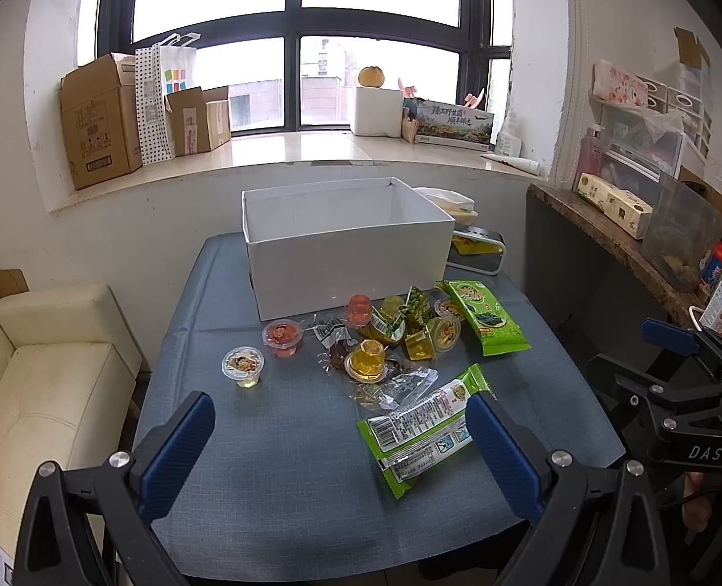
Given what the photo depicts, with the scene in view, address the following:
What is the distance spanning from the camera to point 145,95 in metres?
0.583

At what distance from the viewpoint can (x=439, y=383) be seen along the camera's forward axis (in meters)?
0.333

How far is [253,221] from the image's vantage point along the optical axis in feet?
1.668

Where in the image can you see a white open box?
[348,245]

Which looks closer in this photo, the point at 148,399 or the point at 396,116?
the point at 148,399

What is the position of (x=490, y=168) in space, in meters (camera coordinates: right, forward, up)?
(0.357, 0.736, 0.343)

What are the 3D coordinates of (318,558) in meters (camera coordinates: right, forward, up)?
(-0.031, 0.177, -0.217)

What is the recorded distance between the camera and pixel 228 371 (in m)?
0.293

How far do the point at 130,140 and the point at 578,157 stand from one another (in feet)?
4.356

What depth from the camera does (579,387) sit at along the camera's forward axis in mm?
328

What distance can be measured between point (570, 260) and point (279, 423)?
1.144 metres

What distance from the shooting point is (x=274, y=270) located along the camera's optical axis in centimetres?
35.8

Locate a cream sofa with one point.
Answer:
[26, 383]

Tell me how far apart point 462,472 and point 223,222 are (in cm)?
67.5

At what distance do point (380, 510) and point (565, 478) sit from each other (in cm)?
21.7

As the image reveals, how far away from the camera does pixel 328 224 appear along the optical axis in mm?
566

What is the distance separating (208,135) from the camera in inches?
28.90

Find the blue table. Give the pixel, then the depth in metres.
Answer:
[274, 458], 0.250 metres

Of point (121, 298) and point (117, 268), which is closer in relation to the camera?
point (117, 268)
